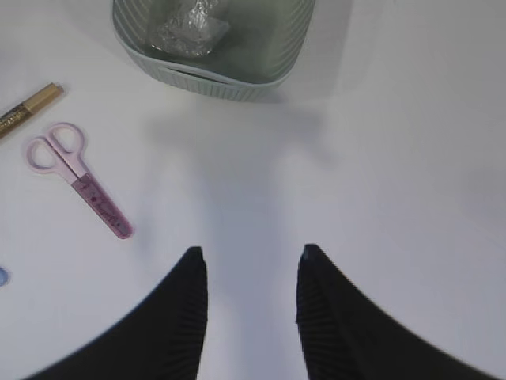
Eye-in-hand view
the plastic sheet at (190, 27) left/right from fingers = Left: 49 mm
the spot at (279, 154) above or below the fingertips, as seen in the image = Above
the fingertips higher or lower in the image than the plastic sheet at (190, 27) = Lower
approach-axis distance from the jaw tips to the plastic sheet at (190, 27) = 283 mm
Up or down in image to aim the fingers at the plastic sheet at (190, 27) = Up
